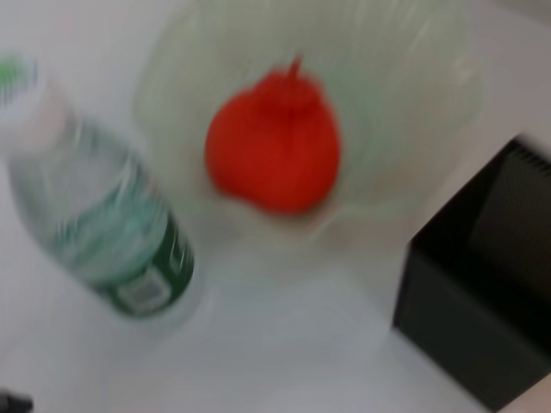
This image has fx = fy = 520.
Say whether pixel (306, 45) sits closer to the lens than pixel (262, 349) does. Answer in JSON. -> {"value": false}
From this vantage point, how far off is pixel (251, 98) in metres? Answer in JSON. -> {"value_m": 0.322}
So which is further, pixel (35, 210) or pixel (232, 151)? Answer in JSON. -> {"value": "pixel (232, 151)"}
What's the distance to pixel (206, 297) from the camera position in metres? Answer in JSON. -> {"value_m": 0.334}
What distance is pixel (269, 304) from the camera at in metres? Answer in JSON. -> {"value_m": 0.326}
